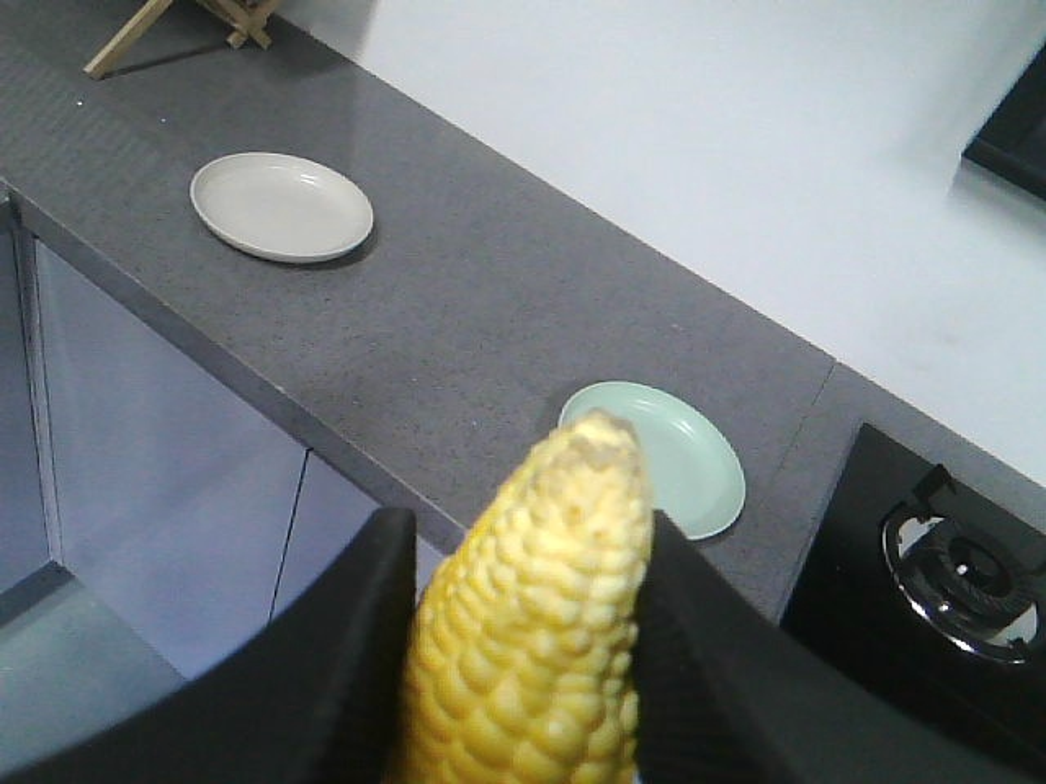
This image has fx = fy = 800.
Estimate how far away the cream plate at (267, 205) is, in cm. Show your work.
Physical span ≈ 19.7 cm
Opposite edges: (190, 195), (373, 221)
Apparent span = √((373 - 190)² + (221 - 195)²) = 185 px
Depth = focal length · physical span / apparent span = 800 · 19.7 / 185 = 85.2 cm
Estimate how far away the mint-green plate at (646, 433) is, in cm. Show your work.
Physical span ≈ 19.8 cm
Opposite edges: (592, 385), (740, 516)
Apparent span = √((740 - 592)² + (516 - 385)²) = 198 px
Depth = focal length · physical span / apparent span = 800 · 19.8 / 198 = 80.0 cm
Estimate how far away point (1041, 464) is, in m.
1.025
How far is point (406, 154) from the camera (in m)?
1.129
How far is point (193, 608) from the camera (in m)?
1.116
